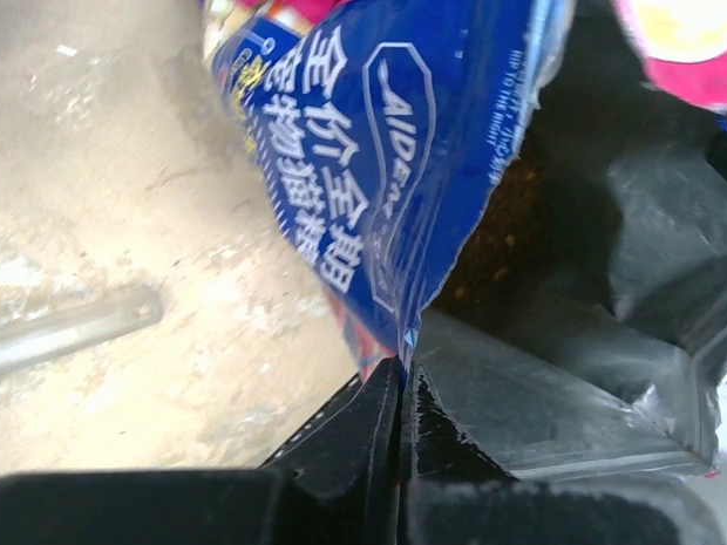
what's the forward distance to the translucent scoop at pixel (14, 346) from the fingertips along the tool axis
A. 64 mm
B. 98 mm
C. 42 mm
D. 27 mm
B. 98 mm

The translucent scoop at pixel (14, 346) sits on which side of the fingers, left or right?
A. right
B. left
B. left

